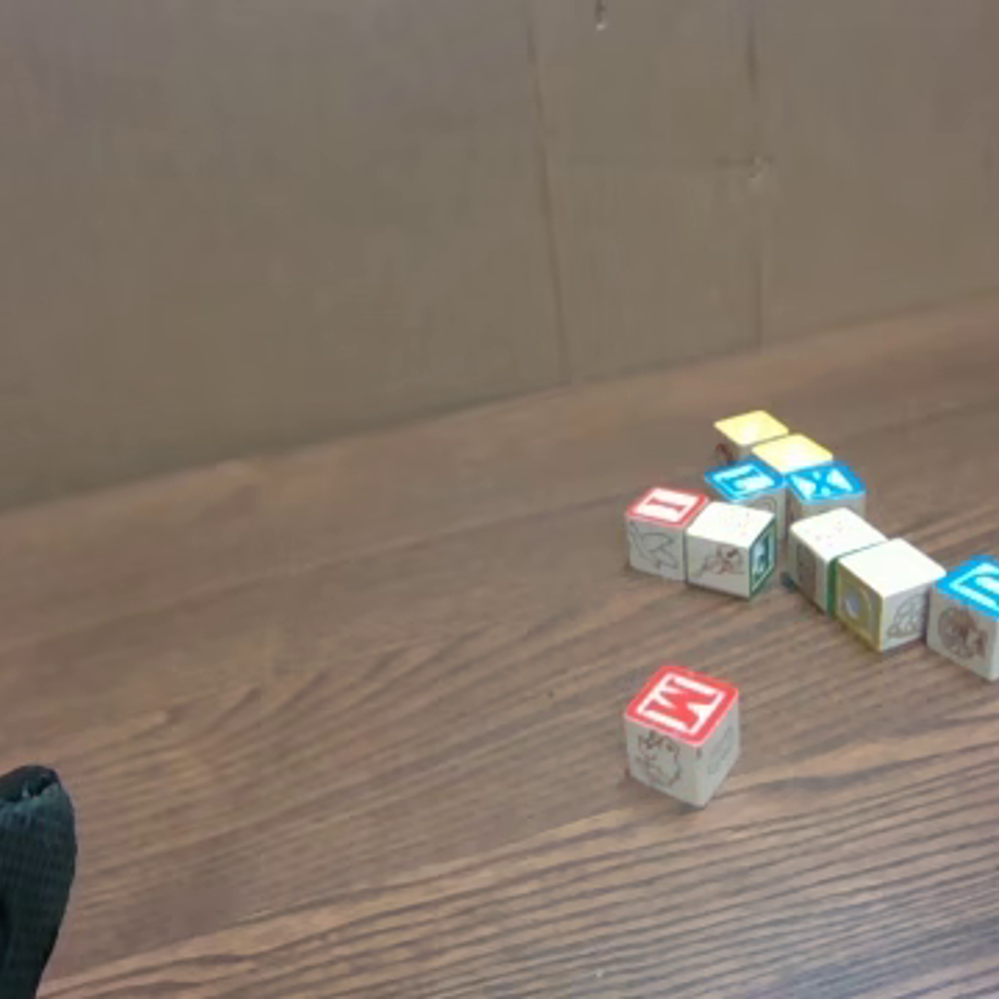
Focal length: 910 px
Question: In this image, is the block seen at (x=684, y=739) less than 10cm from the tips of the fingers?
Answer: Nope.

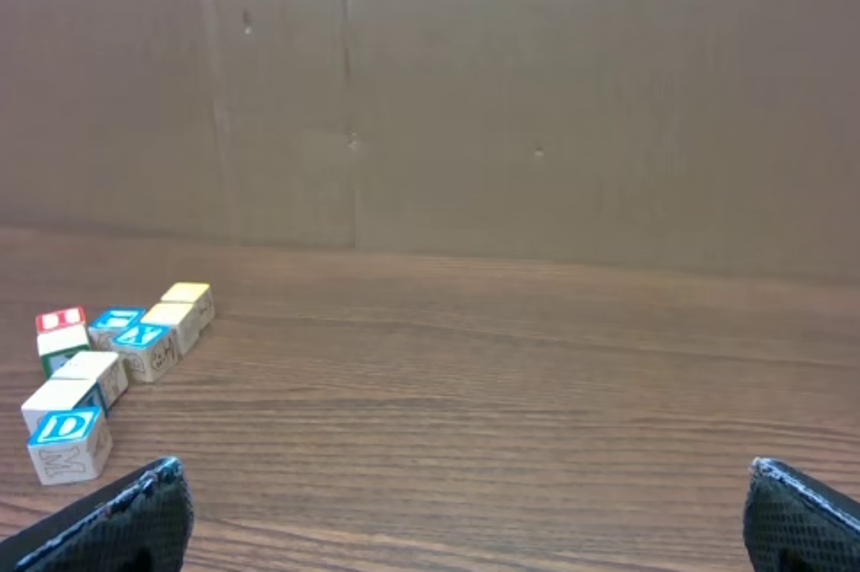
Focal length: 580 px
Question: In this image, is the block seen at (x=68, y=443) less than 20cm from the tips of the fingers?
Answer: Nope.

